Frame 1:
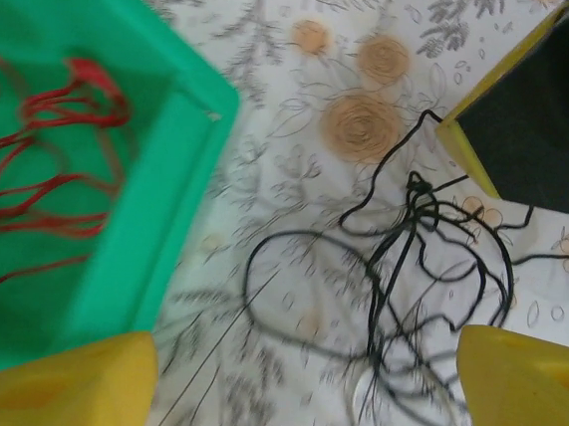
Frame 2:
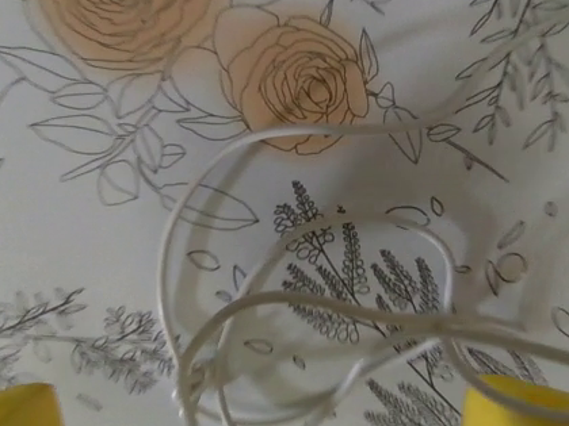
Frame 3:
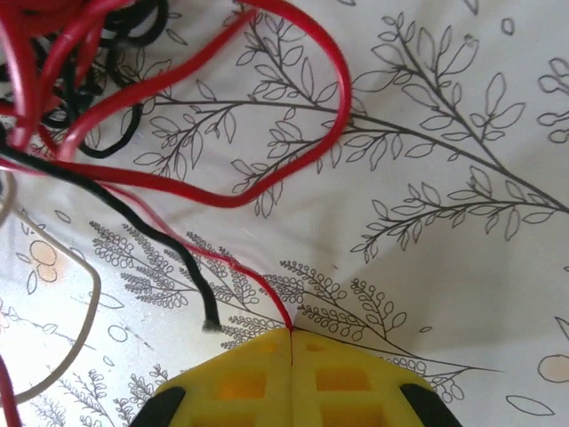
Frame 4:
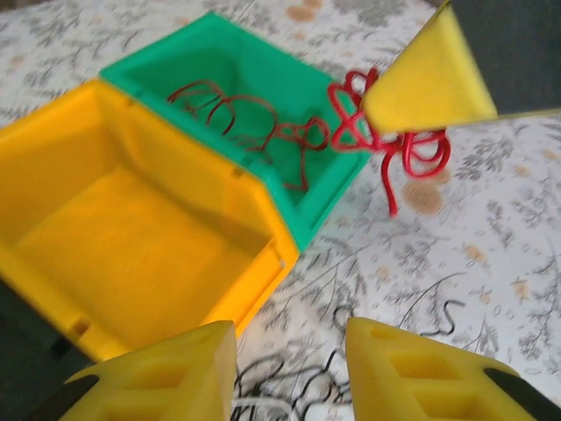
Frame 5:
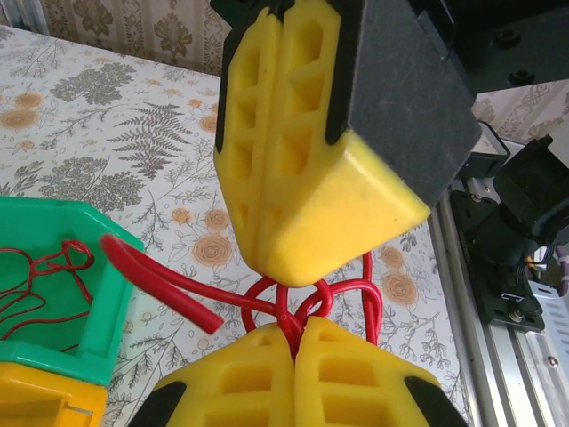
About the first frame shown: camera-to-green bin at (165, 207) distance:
14.2 cm
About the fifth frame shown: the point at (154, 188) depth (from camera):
39.4 cm
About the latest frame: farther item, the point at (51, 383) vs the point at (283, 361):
the point at (51, 383)
